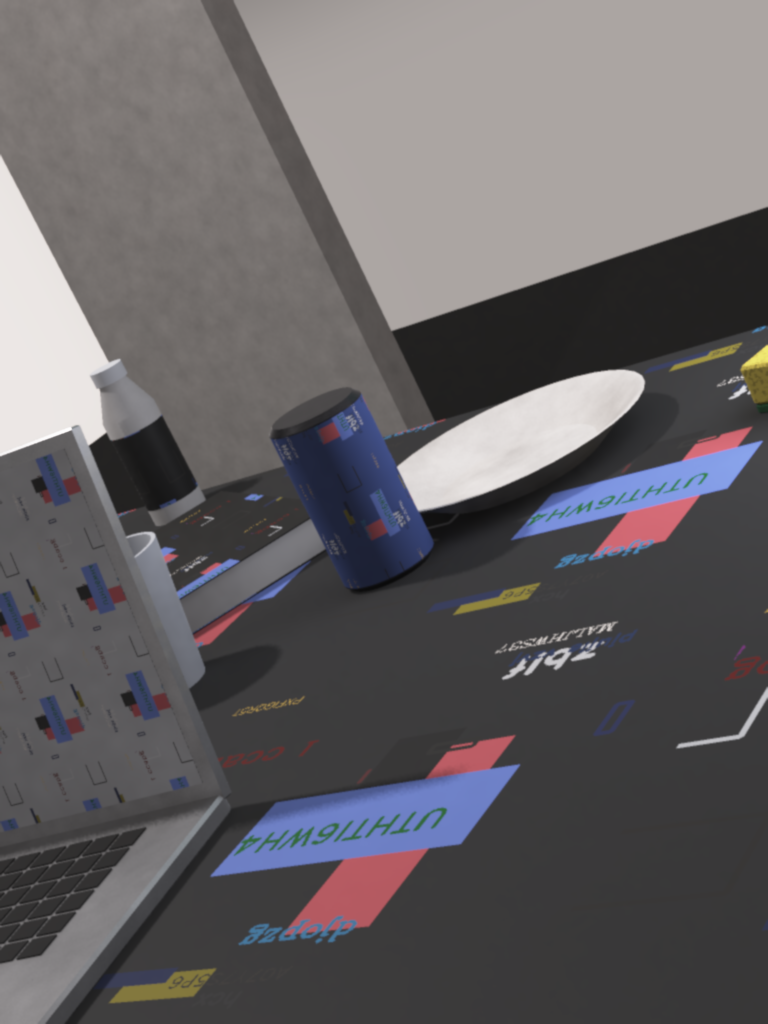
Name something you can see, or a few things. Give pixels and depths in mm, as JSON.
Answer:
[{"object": "bottle", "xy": [145, 445], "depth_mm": 1724}, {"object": "can", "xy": [352, 489], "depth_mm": 1285}]

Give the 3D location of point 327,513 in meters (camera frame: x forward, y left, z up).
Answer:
(1.294, 0.037, -0.001)

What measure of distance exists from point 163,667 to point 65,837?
12.8 cm

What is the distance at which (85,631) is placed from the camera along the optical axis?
1072mm

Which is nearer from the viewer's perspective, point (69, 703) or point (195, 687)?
point (69, 703)

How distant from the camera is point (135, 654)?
41.82 inches

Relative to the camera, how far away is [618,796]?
882 millimetres

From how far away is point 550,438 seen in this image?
1.435 meters

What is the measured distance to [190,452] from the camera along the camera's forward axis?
190.70 inches

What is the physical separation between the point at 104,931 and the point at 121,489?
569.1 cm

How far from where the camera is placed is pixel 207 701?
125.6cm

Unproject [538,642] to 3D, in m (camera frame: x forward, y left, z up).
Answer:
(1.094, -0.084, -0.071)

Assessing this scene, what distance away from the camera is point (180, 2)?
167.63 inches

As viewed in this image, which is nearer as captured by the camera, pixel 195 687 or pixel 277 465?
pixel 195 687

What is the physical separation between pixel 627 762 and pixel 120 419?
89.6 cm

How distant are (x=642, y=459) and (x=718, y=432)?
5.3cm

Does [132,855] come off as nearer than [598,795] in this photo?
No

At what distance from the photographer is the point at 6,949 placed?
1.001m
